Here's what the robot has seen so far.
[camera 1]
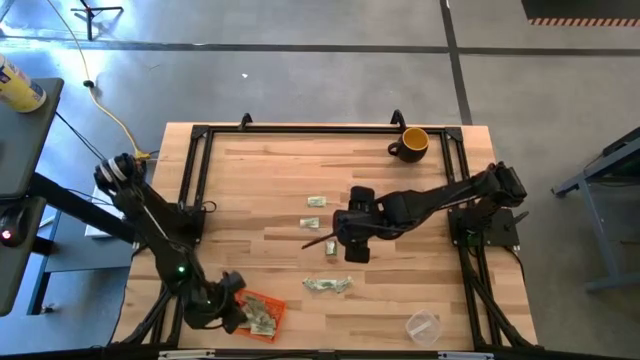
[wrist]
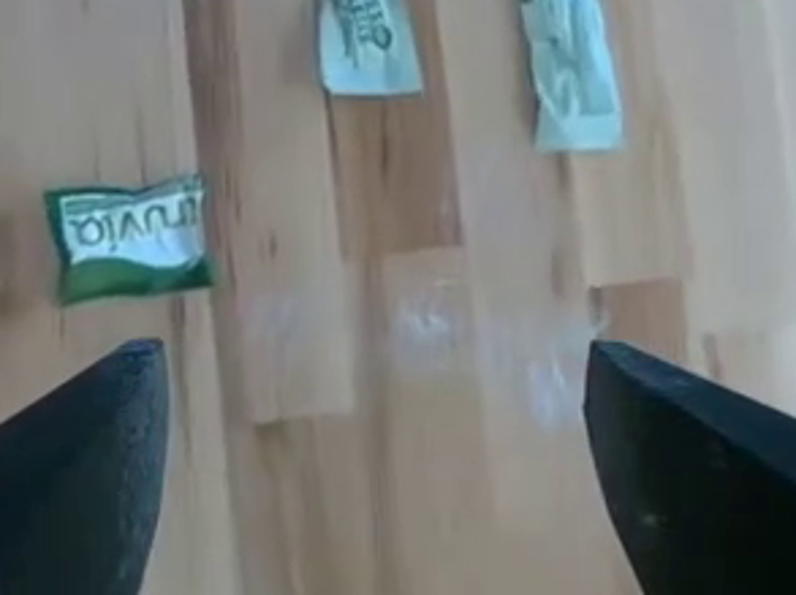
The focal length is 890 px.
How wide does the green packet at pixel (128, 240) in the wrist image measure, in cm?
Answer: 4.6 centimetres.
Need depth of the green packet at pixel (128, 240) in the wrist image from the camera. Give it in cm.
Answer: 26.9 centimetres.
